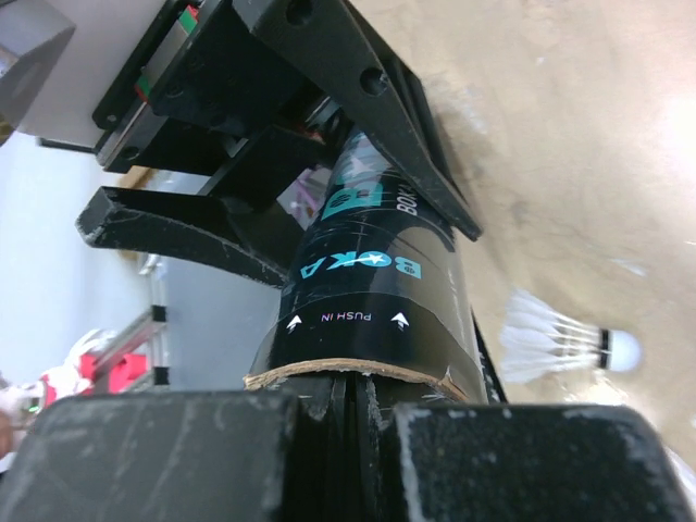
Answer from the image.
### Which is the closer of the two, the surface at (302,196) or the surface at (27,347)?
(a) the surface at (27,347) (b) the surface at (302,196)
b

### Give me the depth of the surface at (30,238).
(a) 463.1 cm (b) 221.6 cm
b

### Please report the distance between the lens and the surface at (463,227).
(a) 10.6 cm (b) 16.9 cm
b

